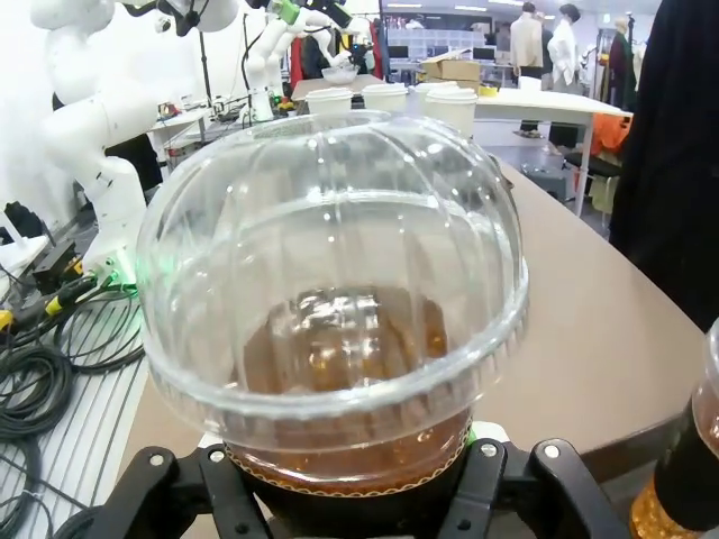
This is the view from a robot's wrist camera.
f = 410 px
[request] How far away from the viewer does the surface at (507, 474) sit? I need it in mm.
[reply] Around 90 mm
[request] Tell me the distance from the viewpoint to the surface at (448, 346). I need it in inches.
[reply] Around 3.2 in
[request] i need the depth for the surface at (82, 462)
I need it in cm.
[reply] Around 40.6 cm
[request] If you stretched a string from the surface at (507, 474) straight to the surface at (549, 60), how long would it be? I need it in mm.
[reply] Around 5434 mm
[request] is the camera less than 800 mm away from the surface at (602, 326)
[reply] Yes
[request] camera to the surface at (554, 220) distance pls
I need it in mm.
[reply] Around 585 mm
